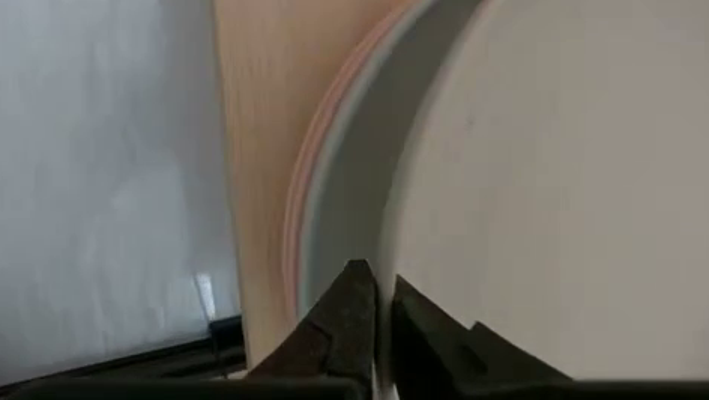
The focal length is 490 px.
Estimate the true distance between the spot at pixel <137, 0> and the spot at pixel <107, 206>. 12.2 cm or so.
Estimate the true distance between the spot at pixel <657, 33> and the spot at pixel <232, 286>. 26.8 cm or so.
Estimate the true distance between the spot at pixel <229, 14> and the spot at pixel <176, 124>. 15.0 cm or so.
